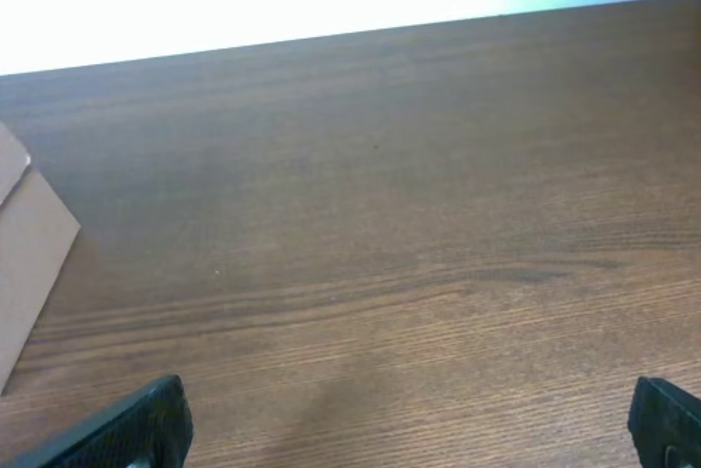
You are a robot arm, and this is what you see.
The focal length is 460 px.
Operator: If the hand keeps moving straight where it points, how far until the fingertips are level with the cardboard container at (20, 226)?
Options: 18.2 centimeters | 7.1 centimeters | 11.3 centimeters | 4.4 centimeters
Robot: 18.2 centimeters
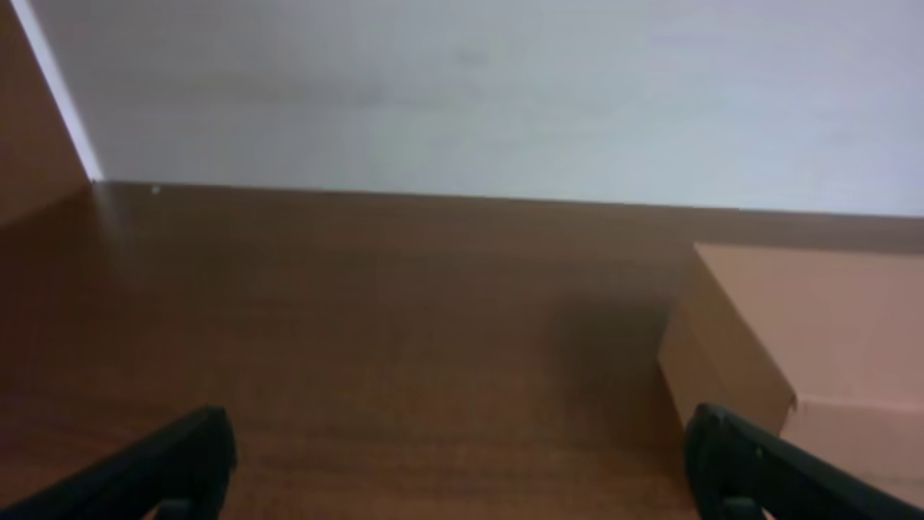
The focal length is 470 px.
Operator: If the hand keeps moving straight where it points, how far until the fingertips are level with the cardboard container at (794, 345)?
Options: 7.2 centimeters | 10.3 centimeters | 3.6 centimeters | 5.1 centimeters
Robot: 10.3 centimeters
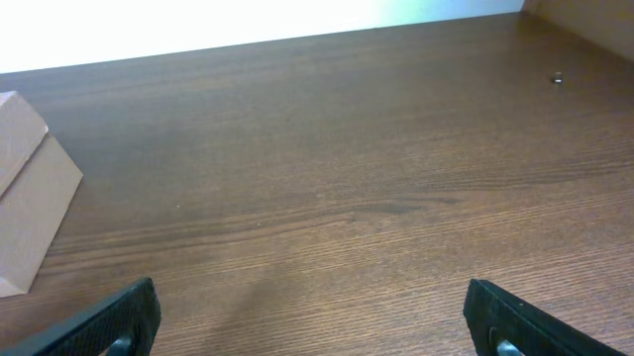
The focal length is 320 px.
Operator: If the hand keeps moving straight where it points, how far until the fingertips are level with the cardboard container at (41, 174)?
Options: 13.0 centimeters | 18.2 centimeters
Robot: 18.2 centimeters
